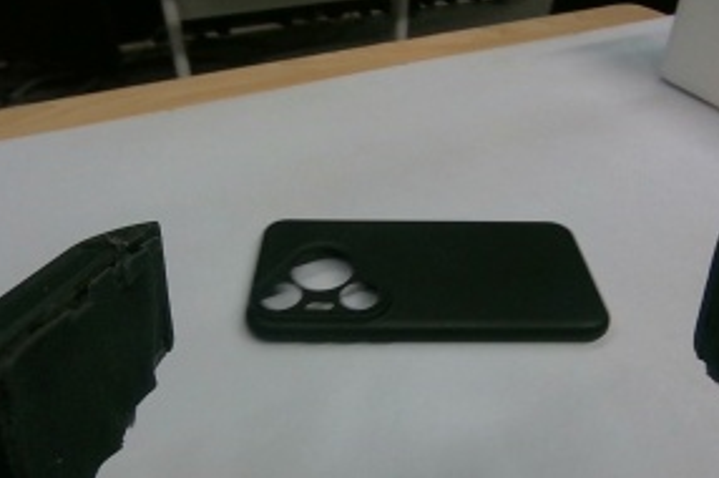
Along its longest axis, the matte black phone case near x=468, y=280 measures 16 centimetres.
